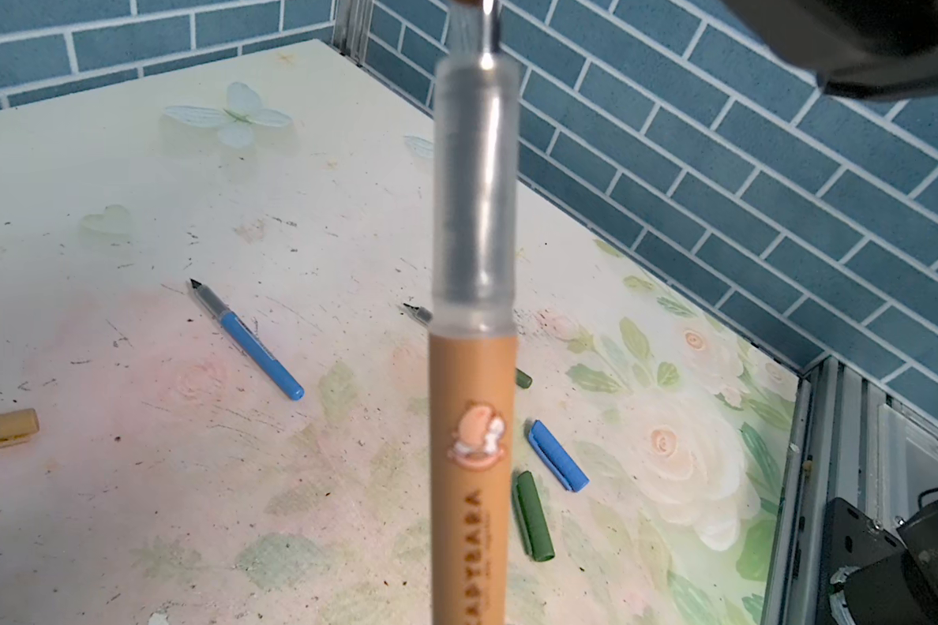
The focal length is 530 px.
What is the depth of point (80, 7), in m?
0.456
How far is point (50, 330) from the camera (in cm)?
34.4
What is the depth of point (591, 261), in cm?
58.6
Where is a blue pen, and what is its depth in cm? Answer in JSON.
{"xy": [251, 340], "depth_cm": 37.7}
